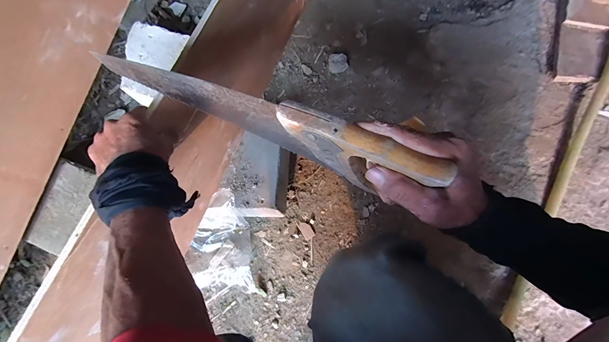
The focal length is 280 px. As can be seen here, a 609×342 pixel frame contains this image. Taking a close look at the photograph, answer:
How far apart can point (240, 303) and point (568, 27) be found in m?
1.006

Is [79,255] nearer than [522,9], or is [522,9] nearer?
[79,255]

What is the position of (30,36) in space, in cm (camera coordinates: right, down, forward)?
(-58.9, -29.0, 59.5)

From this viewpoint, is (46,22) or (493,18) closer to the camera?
(46,22)

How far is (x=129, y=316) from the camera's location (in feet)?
0.719

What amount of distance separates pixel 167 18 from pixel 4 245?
748mm

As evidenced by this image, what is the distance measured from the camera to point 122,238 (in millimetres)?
278

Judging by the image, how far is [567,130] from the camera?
0.634m

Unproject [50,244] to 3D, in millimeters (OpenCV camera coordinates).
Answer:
(-585, 169, 633)

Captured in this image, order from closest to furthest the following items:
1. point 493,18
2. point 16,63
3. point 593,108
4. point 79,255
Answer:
1. point 79,255
2. point 16,63
3. point 593,108
4. point 493,18

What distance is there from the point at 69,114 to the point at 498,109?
39.39 inches

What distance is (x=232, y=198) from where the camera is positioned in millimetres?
591

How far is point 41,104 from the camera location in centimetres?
62.4

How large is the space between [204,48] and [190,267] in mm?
520

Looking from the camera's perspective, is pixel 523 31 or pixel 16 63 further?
pixel 523 31

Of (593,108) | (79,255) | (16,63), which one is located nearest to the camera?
(79,255)

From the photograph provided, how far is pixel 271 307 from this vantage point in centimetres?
65.4

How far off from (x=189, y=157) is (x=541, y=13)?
2.968 feet

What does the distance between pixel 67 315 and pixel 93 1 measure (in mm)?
689

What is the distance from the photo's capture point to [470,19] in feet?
2.476

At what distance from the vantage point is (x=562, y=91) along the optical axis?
2.141 ft

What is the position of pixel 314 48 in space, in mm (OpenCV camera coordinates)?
(29, -353, 816)

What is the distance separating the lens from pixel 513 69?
670 mm
